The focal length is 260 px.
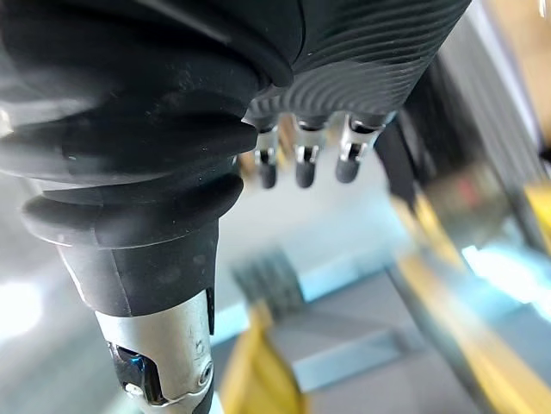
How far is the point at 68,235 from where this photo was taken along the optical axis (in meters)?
0.063

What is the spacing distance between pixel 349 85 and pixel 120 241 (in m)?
0.084

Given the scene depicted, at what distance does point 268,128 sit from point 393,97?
0.063m

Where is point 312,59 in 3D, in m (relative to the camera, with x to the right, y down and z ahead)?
(0.012, -0.042, 0.070)

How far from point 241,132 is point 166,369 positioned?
0.088m

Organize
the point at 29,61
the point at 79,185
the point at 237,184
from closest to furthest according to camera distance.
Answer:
the point at 29,61 → the point at 79,185 → the point at 237,184

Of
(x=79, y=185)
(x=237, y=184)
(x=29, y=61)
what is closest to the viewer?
(x=29, y=61)

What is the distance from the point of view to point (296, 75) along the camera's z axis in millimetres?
77

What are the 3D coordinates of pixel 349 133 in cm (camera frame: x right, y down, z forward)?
(4.9, -5.0, 15.5)

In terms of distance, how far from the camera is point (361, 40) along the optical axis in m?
0.066

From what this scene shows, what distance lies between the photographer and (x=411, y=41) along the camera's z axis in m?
0.069

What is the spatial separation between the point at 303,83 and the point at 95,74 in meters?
0.064

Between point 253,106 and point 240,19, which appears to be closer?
point 240,19

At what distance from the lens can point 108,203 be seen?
63 mm

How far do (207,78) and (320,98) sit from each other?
0.181 feet

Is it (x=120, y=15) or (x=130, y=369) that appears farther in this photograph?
(x=130, y=369)

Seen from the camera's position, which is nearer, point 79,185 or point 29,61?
point 29,61

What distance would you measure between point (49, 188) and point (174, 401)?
9.0 cm

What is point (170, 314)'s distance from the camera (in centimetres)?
8.6

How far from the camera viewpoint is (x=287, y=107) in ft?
0.337

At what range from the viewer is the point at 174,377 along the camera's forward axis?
9.8 cm

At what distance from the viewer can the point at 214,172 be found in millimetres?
74

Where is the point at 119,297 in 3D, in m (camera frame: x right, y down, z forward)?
(-0.044, 0.024, 0.078)
